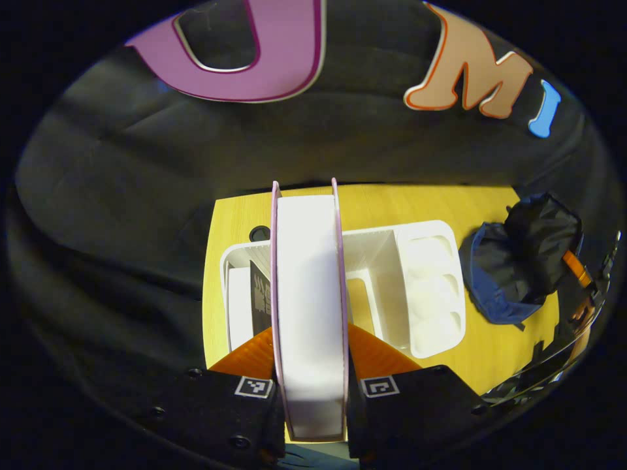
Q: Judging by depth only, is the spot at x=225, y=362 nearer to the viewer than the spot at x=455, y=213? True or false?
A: True.
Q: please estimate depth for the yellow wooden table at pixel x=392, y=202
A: ~530 mm.
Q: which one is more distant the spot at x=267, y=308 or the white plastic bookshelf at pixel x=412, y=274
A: The white plastic bookshelf at pixel x=412, y=274.
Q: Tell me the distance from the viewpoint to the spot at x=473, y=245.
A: ~403 mm.
